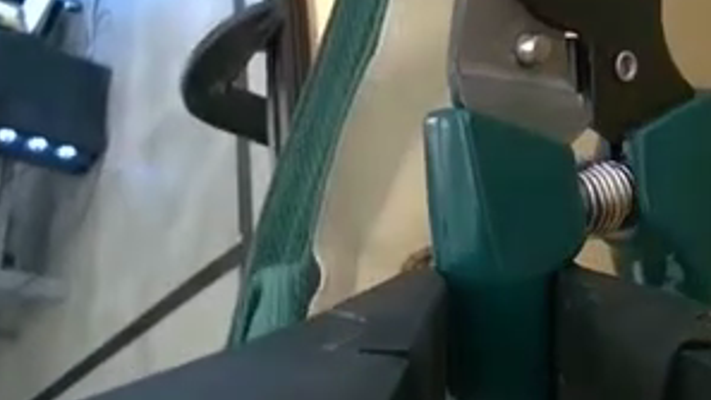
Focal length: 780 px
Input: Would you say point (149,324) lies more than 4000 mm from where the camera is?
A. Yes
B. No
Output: B
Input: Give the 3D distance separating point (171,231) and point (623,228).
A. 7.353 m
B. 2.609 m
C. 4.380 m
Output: B
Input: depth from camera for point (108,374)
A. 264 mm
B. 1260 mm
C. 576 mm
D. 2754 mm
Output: D
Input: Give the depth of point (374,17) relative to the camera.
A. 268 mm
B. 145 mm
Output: B
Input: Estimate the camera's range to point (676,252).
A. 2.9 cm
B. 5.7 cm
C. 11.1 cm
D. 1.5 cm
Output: C
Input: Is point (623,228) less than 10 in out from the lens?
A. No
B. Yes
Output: B
